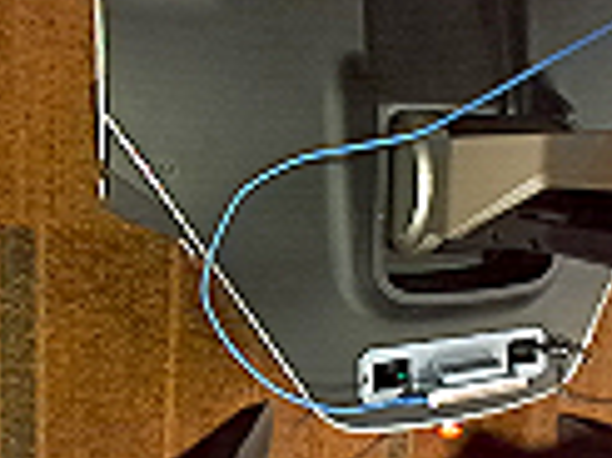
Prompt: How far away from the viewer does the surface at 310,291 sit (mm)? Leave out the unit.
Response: 415

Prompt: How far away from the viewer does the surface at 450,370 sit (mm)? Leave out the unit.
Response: 443

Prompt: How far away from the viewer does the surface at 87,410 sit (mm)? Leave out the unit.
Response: 695

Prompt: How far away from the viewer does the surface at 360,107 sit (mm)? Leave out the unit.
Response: 411

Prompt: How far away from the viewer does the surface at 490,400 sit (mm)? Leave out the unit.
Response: 476

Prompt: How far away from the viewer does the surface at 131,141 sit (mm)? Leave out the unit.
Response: 376

